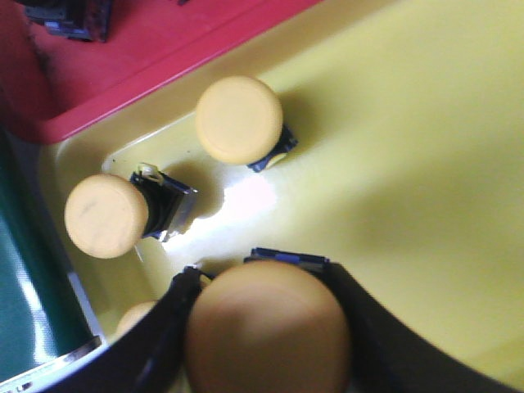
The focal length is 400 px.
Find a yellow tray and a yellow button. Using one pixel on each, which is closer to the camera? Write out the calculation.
Yellow tray: pixel (399, 184), depth ≈ 24.0 cm
Yellow button: pixel (239, 110), depth ≈ 17.4 cm
Depths: 17.4 < 24.0
Closer: yellow button
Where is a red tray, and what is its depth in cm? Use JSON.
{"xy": [60, 83], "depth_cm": 26.8}
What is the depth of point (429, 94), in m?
0.236
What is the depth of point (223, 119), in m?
0.175
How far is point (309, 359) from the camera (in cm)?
8.2
